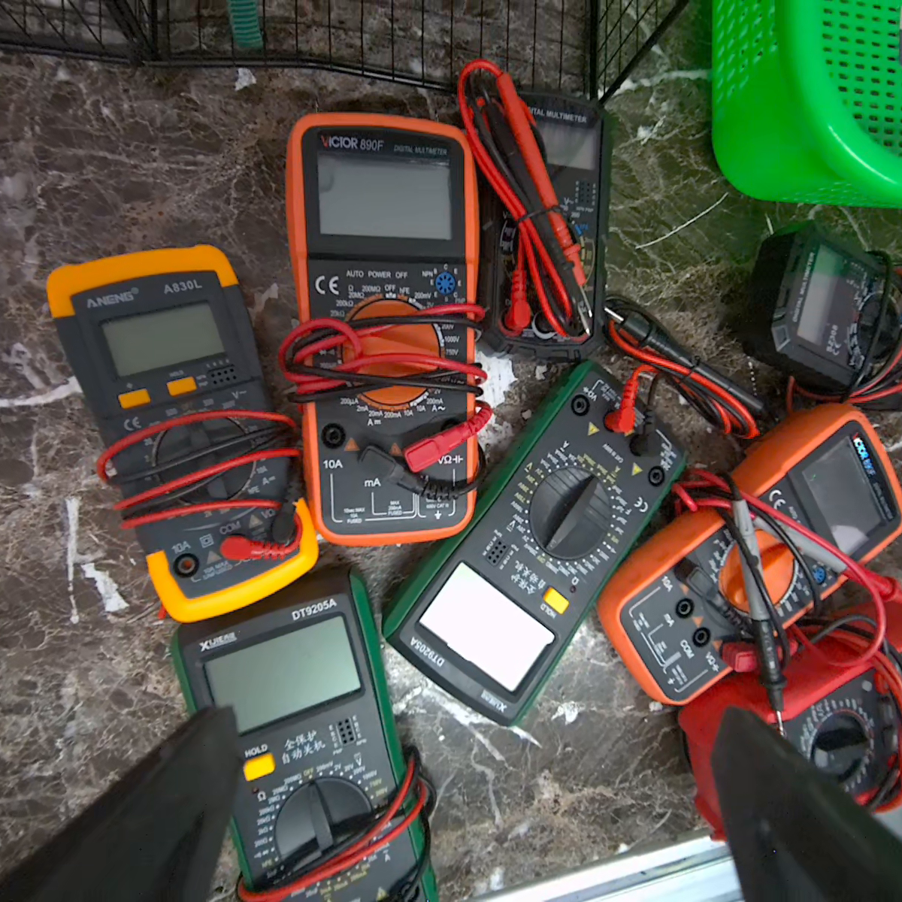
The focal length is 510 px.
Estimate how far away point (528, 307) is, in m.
0.227
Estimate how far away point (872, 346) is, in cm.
26.7
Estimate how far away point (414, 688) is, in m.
0.271
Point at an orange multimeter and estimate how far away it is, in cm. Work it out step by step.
Location: (378, 355)
Edges: (290, 333), (479, 321)
Size in the image = sqrt((479 - 290)^2 + (333 - 321)^2) = 189 px
Actual size: about 7.8 cm
Distance from the camera = focal length * actual size / size in the image = 510 * 7.8 / 189 = 21.0 cm
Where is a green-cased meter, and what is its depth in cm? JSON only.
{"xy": [333, 803], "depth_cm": 23.3}
